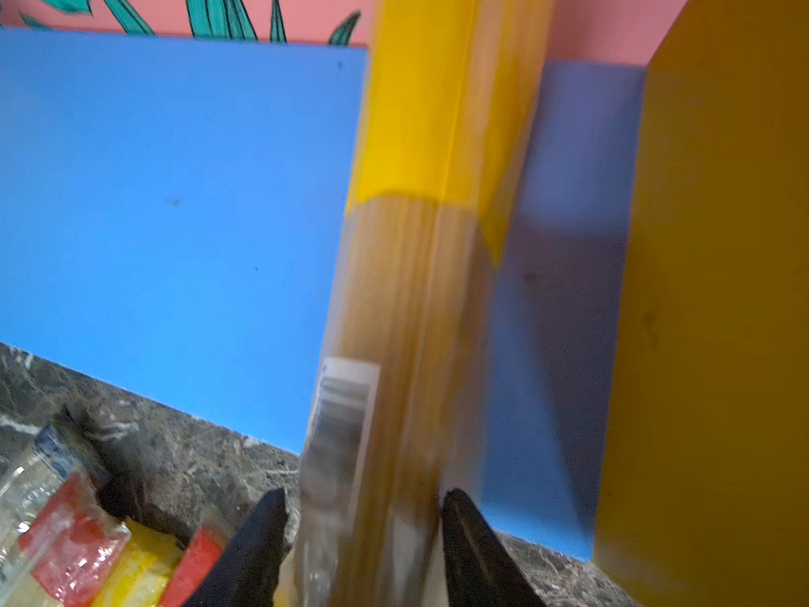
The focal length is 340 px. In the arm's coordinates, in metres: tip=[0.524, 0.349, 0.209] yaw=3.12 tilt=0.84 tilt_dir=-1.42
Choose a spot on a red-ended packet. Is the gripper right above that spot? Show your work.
Red-ended packet: at (209, 542)
Where the gripper would land: (362, 506)
Error right in the image ≈ -0.140 m
Error up in the image ≈ -0.045 m
Image right, in the arm's axes = (cos(yaw), sin(yaw)) = (cos(3.12), sin(3.12)) = (-1.000, 0.022)
Image up, in the arm's axes = (-sin(yaw), cos(yaw)) = (-0.022, -1.000)
Move = error right * image right + error up * image up = -0.140 * (-1.000, 0.022) + (-0.045) * (-0.022, -1.000) = (0.141, 0.042) m
New position = tip + move = (0.524, 0.349) + (0.141, 0.042) = (0.665, 0.391) m
Length of the move = sqrt(0.141^2 + 0.042^2) = 0.147 m
Lined up (within 0.02 m)? 0.147 >= 0.02, so no
